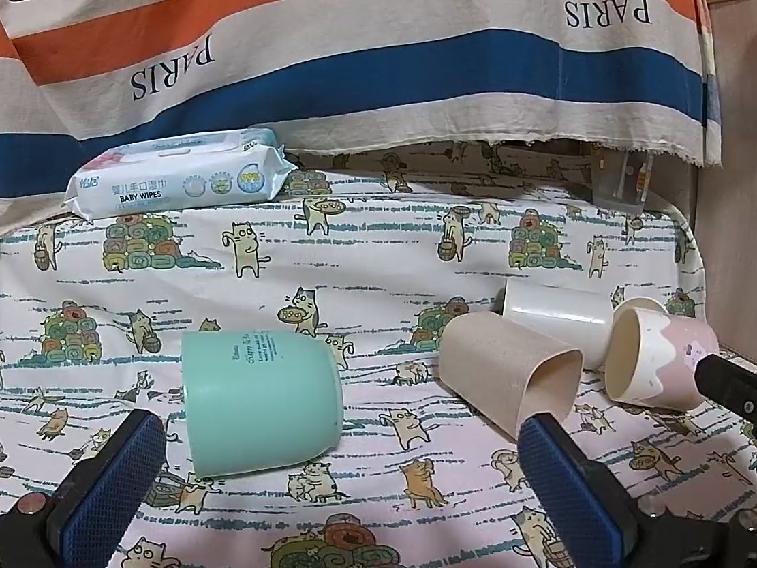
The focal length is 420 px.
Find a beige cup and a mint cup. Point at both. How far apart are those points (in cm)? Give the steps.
Beige cup: pixel (509, 371), depth ≈ 26.5 cm
Mint cup: pixel (263, 395), depth ≈ 21.8 cm
Offset in the image plane ≈ 15.6 cm
Depth offset = 26.5 - 21.8 = 4.7 cm
Total distance = √(offset in the image plane² + depth offset²) = √(15.6² + 4.7²) = 16.3 cm
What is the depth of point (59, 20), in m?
0.287
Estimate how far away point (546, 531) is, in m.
0.187
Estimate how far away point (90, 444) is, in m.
0.262
